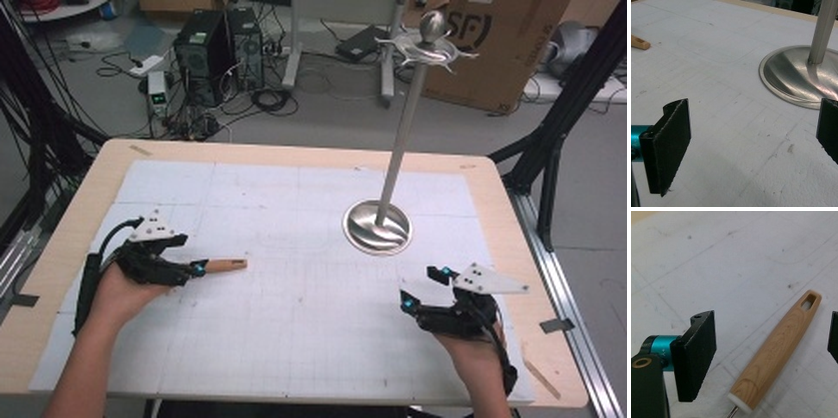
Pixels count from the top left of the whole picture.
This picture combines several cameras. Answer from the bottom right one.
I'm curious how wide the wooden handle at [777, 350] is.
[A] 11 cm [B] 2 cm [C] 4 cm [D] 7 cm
[B]
